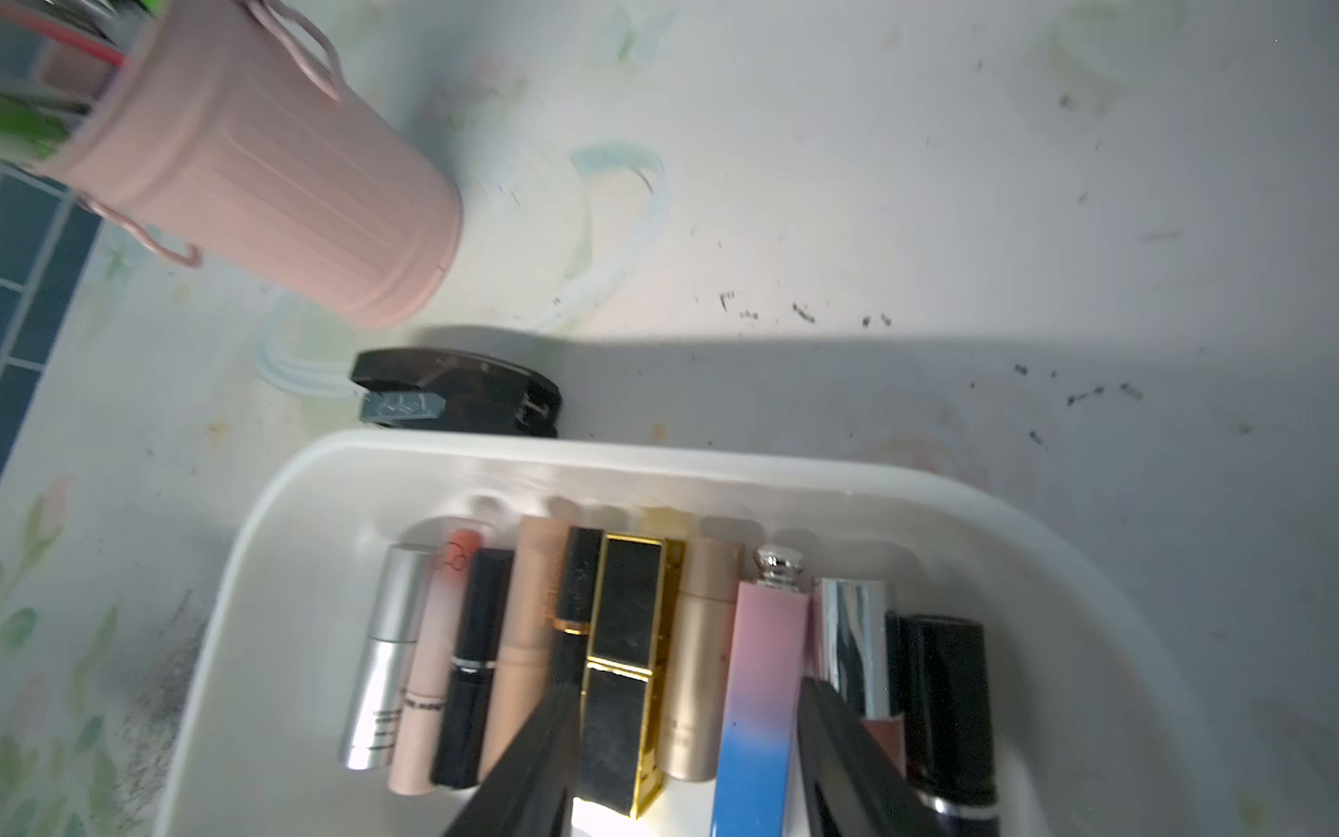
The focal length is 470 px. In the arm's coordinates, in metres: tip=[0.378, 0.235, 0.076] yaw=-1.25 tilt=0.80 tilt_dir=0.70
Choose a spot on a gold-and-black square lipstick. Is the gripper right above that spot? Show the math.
Gold-and-black square lipstick: at (621, 652)
Where the gripper would land: (722, 669)
Offset right in the image ≈ -0.031 m
Offset up in the image ≈ 0.003 m
Image right, in the arm's axes = (cos(yaw), sin(yaw)) = (cos(-1.25), sin(-1.25)) = (0.315, -0.949)
Image up, in the arm's axes = (-sin(yaw), cos(yaw)) = (0.949, 0.315)
Move = offset right * image right + offset up * image up = -0.031 * (0.315, -0.949) + 0.003 * (0.949, 0.315) = (-0.007, 0.030) m
Goal = tip + move = (0.378, 0.235) + (-0.007, 0.030) = (0.371, 0.265) m
Distance to move = sqrt((-0.007)^2 + 0.030^2) = 0.031 m
Lined up (within 0.02 m)? 0.031 >= 0.02, so no
